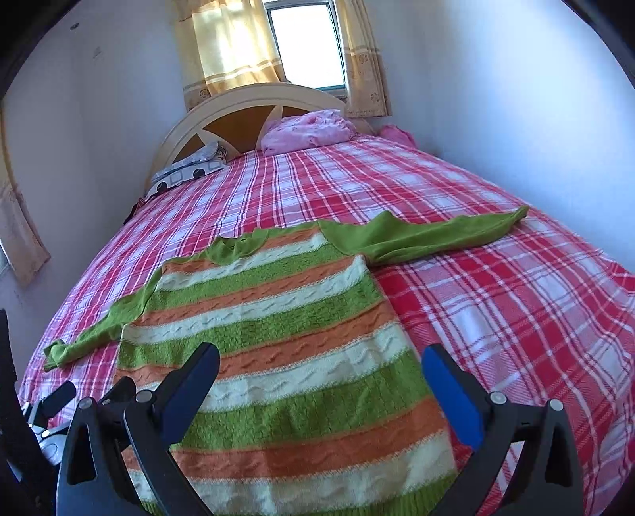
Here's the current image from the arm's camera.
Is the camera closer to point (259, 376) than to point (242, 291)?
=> Yes
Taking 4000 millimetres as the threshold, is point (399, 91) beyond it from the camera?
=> No
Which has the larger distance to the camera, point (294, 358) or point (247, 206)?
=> Point (247, 206).
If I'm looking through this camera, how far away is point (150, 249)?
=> 570 millimetres, roughly.
